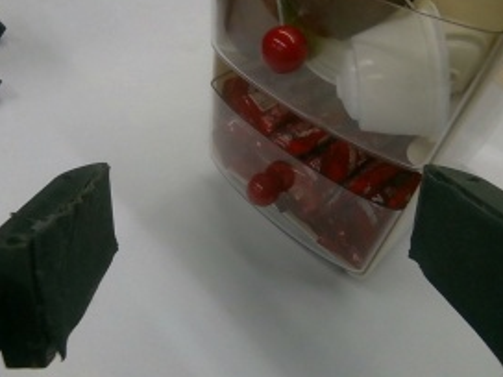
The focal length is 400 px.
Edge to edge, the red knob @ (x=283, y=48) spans 2 centimetres.
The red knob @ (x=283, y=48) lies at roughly 16 centimetres from the camera.
